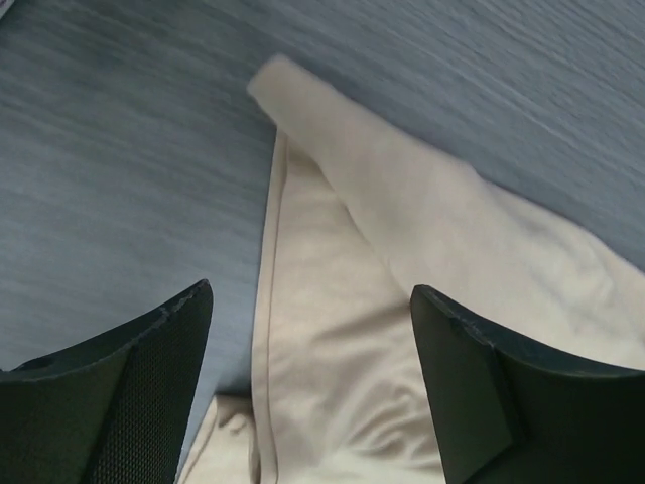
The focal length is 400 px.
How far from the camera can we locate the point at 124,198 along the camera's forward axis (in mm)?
184

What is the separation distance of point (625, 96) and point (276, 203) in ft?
0.655

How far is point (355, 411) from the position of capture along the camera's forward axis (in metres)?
0.249

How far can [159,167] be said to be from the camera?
0.600 feet

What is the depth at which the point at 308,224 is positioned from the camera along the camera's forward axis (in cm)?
20.5

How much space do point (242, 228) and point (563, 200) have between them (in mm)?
184

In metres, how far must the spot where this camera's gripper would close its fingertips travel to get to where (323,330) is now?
0.083

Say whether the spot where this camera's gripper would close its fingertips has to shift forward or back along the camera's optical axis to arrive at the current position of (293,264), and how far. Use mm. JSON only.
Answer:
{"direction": "forward", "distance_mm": 61}

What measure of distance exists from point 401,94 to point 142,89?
0.391 ft

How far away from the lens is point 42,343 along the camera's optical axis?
19.9 cm

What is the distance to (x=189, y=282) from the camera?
0.203 m

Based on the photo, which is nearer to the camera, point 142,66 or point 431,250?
point 142,66

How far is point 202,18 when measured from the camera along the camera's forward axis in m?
0.167

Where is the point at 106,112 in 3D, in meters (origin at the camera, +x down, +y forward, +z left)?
(-0.058, 0.172, 0.095)

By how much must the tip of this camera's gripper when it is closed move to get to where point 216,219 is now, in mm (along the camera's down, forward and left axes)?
(-30, 46, 50)

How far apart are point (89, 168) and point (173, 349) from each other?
11.4 cm

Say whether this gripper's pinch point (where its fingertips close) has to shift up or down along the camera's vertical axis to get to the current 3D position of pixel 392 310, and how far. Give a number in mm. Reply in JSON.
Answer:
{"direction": "down", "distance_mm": 20}

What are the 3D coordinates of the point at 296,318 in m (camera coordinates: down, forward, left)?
(0.041, 0.221, 0.015)

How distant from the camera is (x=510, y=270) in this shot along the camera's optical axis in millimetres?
238

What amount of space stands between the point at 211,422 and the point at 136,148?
0.160m

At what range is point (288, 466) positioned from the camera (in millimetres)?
254

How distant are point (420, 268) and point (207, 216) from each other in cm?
12.0

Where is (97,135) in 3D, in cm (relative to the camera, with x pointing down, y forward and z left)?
(-4.8, 17.4, 10.0)

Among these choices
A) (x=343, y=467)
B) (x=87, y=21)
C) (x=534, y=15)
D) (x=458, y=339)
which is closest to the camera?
(x=458, y=339)

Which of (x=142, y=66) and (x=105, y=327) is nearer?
(x=142, y=66)

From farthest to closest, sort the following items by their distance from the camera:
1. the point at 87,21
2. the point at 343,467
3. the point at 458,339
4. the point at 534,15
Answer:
1. the point at 343,467
2. the point at 534,15
3. the point at 87,21
4. the point at 458,339

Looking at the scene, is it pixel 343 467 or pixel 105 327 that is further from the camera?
pixel 343 467
